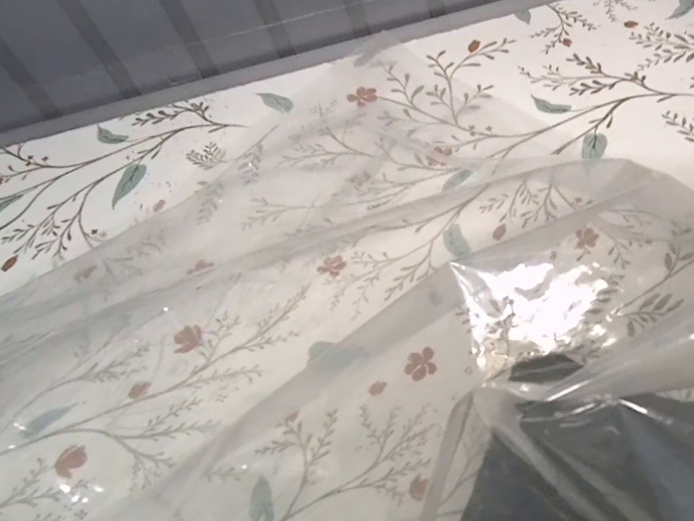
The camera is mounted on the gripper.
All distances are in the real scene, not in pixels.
> Point column 470, row 199 to point column 193, row 415, how far?
~0.176 m.
> Depth ordering question: point column 193, row 415 in front of point column 16, row 145 relative to the camera? (yes/no)
Yes.
> Say the depth of point column 470, row 199.
~0.377 m.
